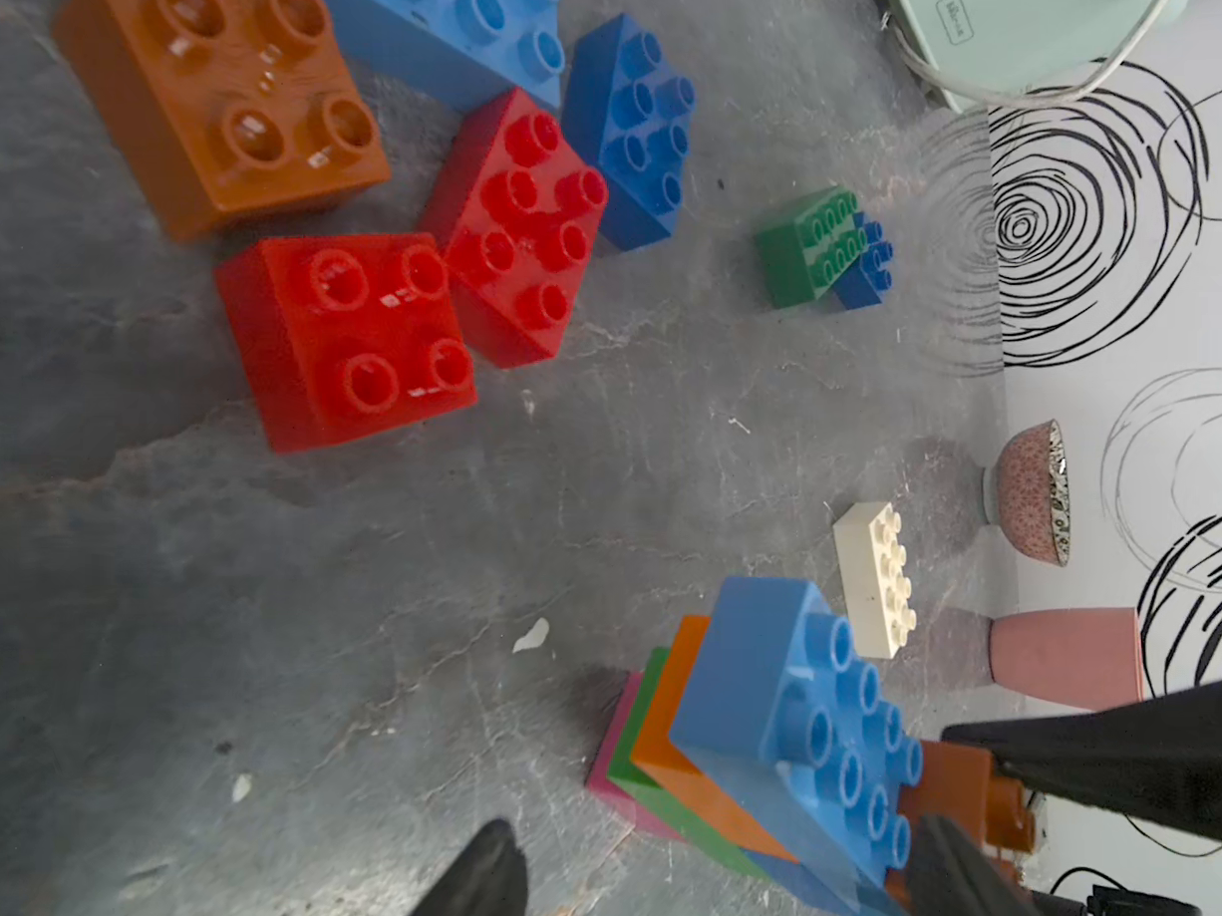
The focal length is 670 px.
(1) Ignoring the half of the frame that the light blue two-by-four brick located at <796, 738> is in, which half remains to look at, right or left?
Solution: left
(2) If this scene were split into depth-ordered layers for compositing, would the layer for the light blue two-by-four brick located at <796, 738> sit above the layer for the green brick located at <810, 243>?
Solution: yes
(3) After flipping this image so left swaps with right, is the patterned bowl located at <1030, 505> on the right or left?
Solution: left
(4) Gust hitting the green brick located at <810, 243> on its centre-facing side: would it move right or left in the photo?
Solution: right
(5) If the true camera distance of the light blue two-by-four brick located at <796, 738> were mistakenly recorded as the distance of the green brick located at <810, 243>, would the recorded value for the green brick located at <810, 243> be too high or too low?
Solution: too low
